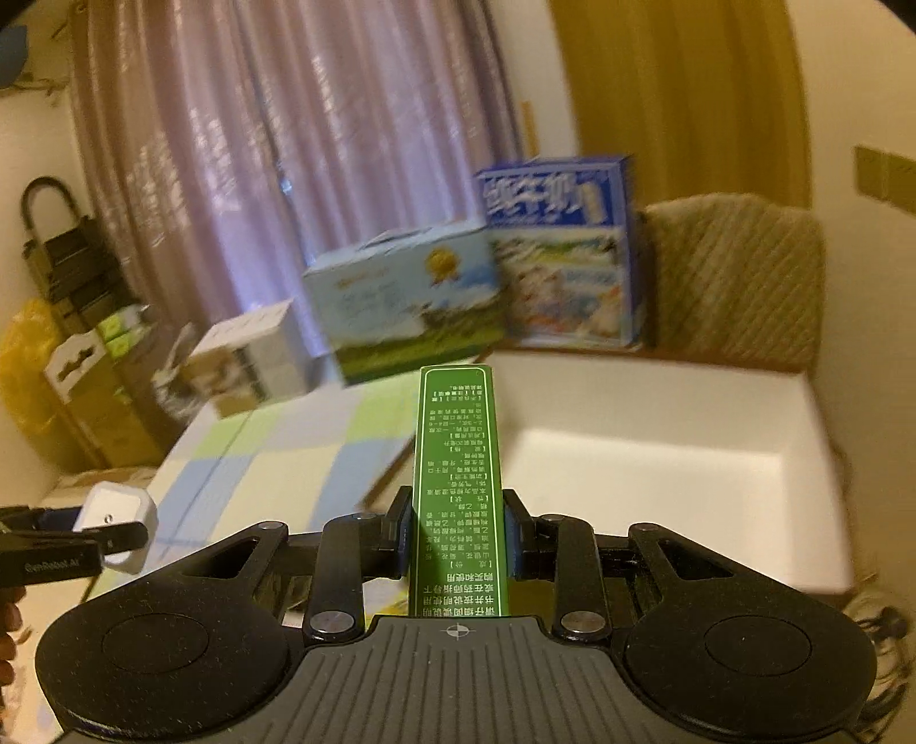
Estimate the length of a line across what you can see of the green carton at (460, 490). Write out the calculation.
Real size: about 2.7 cm
Edge pixels: (413, 490), (502, 490)
Apparent size = 502 - 413 = 89 px
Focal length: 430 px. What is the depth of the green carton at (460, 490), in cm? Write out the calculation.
Depth = focal length * real size / apparent size = 430 * 2.7 / 89 = 13.0 cm
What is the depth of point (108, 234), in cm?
142.3
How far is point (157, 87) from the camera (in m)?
1.053
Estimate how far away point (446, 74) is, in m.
1.141
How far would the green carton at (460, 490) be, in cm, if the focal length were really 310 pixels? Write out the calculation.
Depth = focal length * real size / apparent size = 310 * 2.7 / 89 = 9.4 cm
